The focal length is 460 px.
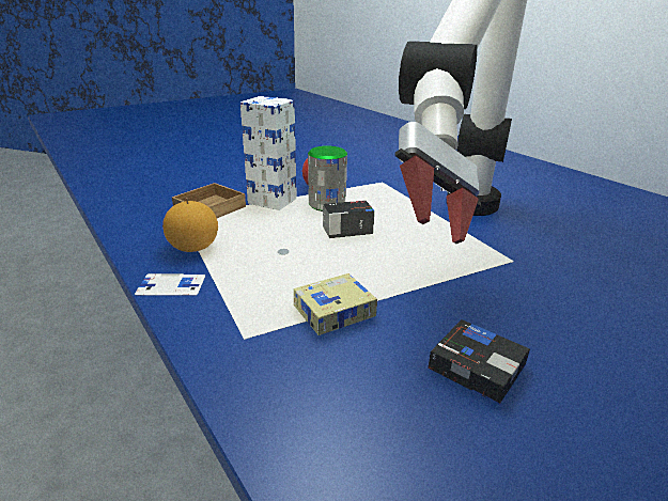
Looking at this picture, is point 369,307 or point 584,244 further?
point 584,244

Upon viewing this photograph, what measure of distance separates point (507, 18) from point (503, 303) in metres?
0.453

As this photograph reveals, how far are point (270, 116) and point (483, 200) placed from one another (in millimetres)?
421

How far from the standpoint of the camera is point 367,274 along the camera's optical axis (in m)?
0.696

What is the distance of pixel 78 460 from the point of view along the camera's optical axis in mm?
1355

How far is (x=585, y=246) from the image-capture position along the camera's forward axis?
2.593 feet

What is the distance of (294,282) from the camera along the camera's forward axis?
2.204 ft

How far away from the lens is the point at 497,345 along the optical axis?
0.519 metres

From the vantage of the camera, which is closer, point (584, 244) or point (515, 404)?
point (515, 404)

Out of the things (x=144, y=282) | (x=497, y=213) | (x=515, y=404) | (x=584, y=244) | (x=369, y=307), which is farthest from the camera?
(x=497, y=213)

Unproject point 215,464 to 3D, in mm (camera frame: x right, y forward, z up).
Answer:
(-347, 1354, -626)

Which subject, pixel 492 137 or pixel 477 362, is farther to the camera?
pixel 492 137

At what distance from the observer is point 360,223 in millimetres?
797

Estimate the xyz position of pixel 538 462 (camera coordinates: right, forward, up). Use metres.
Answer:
(0.184, 0.418, -0.191)

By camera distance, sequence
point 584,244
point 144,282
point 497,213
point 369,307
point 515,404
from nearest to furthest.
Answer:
1. point 515,404
2. point 369,307
3. point 144,282
4. point 584,244
5. point 497,213

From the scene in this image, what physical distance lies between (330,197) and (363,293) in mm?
320

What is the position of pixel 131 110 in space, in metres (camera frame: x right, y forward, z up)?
(-0.710, 1.632, 0.492)

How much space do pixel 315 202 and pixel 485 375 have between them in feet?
1.653

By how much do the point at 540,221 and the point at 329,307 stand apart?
20.16 inches

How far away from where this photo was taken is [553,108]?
3.784 feet

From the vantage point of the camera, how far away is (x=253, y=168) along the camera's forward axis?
0.878 m

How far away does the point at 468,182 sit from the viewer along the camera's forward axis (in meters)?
0.534

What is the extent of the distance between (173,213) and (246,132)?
230mm
